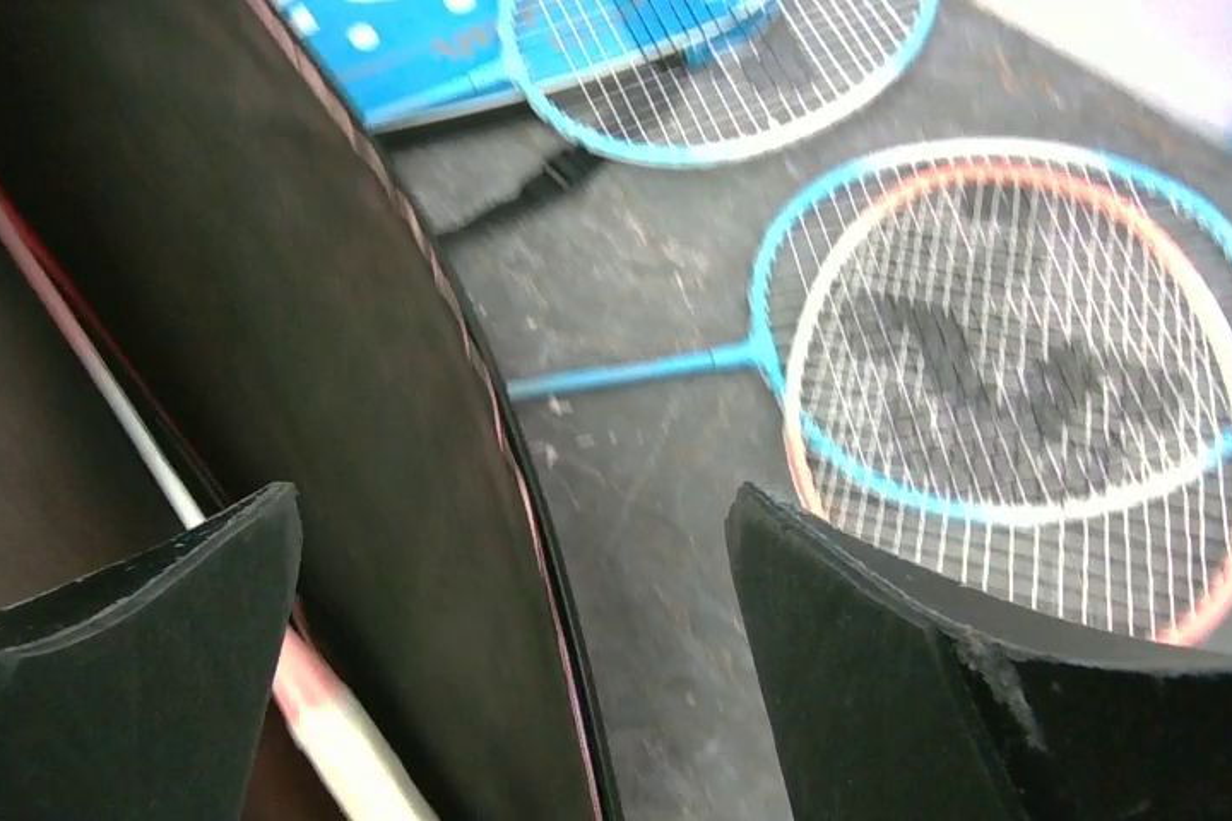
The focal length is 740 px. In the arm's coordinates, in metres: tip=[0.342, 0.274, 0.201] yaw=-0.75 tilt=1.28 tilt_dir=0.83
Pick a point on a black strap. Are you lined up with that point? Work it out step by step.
Black strap: at (572, 163)
Spot straight below the gripper: (529, 566)
Gap right in the image ≈ 0.021 m
Gap up in the image ≈ 0.237 m
Image right, in the arm's axes = (cos(yaw), sin(yaw)) = (cos(-0.75), sin(-0.75)) = (0.732, -0.682)
Image up, in the arm's axes = (-sin(yaw), cos(yaw)) = (0.682, 0.732)
Move = gap right · image right + gap up · image up = 0.021 · (0.732, -0.682) + 0.237 · (0.682, 0.732) = (0.177, 0.159) m
Target = tip + move = (0.342, 0.274) + (0.177, 0.159) = (0.519, 0.433) m
Length of the move = √(0.177² + 0.159²) = 0.238 m
Lined up (within 0.02 m)? 0.238 ≥ 0.02, so no
